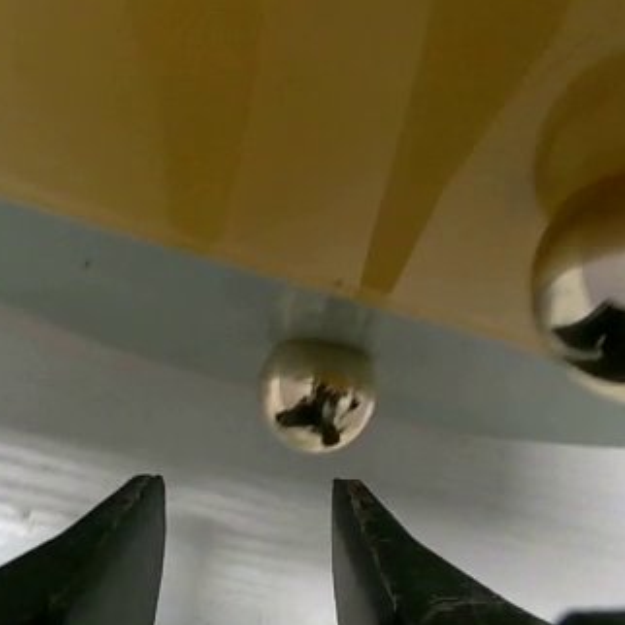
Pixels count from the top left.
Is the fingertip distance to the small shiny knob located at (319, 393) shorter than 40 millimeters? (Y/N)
Y.
